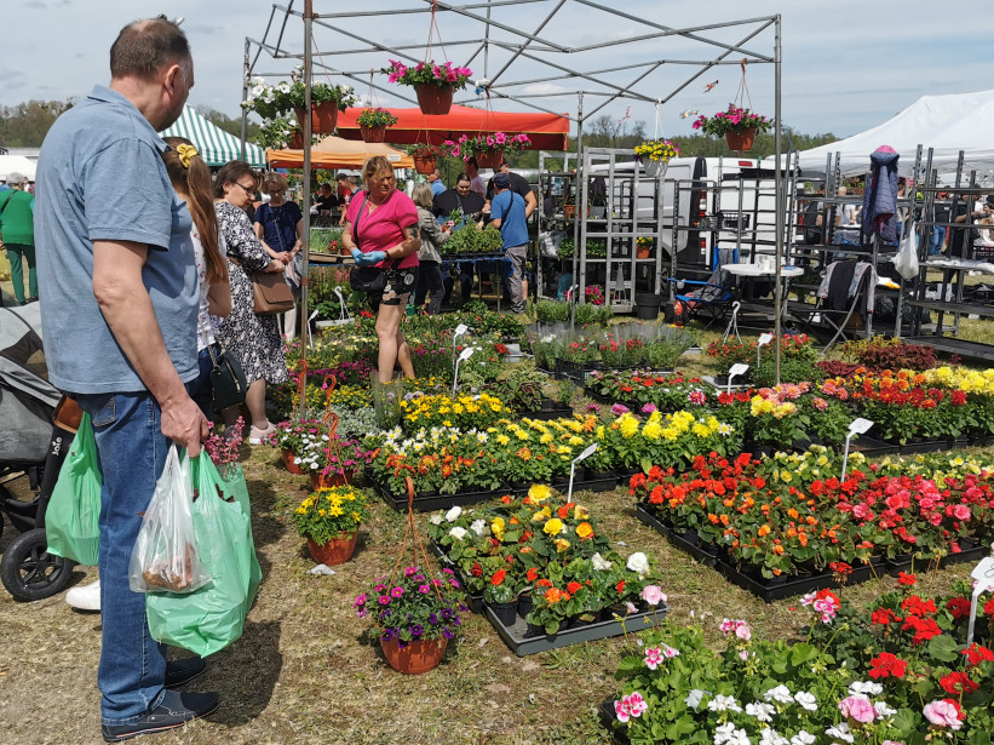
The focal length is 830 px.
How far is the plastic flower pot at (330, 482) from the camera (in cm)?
495.3
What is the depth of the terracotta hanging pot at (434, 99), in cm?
712.1
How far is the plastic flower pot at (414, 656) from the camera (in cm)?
326.4
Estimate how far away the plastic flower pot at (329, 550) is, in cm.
418.0
